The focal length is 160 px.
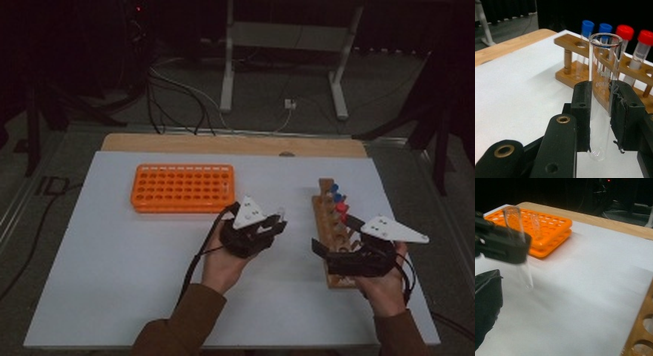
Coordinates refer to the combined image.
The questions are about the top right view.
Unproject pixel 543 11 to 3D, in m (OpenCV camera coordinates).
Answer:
(-0.163, -0.637, 1.352)

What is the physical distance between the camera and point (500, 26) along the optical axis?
2089 millimetres

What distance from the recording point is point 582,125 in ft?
0.258

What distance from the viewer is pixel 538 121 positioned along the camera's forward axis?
25.2 cm

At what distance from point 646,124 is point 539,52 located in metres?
0.374

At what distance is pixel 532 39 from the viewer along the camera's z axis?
0.507m

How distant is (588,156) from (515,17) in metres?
2.414

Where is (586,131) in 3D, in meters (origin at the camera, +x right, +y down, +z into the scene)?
(0.012, 0.022, 0.081)

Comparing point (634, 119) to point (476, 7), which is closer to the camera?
point (634, 119)

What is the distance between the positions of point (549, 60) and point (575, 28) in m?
0.929

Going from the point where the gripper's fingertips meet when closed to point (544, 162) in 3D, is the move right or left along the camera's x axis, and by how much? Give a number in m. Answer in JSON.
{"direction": "left", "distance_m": 0.031}

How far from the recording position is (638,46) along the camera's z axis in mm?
192

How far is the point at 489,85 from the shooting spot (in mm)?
315

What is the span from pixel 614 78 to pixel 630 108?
0.049 feet

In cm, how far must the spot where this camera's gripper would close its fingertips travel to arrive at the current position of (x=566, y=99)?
17.6

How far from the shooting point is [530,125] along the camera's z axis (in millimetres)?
246

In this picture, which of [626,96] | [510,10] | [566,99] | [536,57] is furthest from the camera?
[510,10]

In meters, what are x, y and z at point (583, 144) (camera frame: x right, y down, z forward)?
(0.011, 0.030, 0.086)

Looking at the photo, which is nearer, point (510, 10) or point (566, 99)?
point (566, 99)

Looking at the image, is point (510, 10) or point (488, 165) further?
point (510, 10)

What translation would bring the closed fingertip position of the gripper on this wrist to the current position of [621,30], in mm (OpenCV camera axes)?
(47, -81, 82)

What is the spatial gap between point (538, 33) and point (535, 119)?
367mm

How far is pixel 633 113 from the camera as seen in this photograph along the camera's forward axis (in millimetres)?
69

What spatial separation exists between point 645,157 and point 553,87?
251 mm

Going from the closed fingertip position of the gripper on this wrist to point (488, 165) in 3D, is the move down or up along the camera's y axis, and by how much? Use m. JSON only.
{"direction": "down", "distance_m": 0.017}

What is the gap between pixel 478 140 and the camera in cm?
23.0

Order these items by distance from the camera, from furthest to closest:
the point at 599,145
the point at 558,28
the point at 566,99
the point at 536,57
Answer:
the point at 558,28 > the point at 536,57 > the point at 566,99 > the point at 599,145
